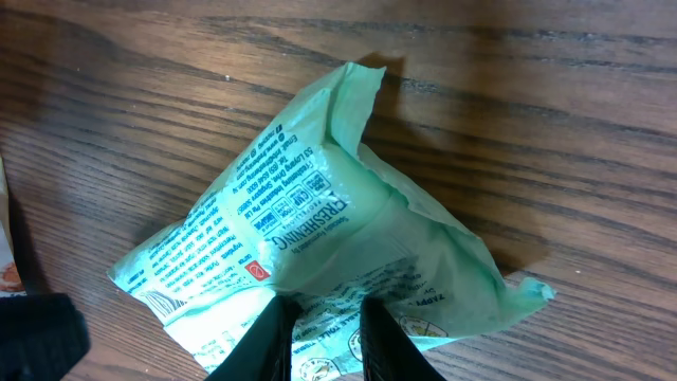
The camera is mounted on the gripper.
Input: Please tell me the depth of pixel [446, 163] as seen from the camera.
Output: about 8.8 centimeters
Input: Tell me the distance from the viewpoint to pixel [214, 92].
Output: about 10.1 centimeters
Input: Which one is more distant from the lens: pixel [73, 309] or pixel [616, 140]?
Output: pixel [73, 309]
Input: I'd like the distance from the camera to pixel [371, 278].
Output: about 7.8 centimeters
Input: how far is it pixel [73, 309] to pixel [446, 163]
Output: about 11.2 centimeters
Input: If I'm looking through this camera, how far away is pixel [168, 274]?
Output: about 9.4 centimeters
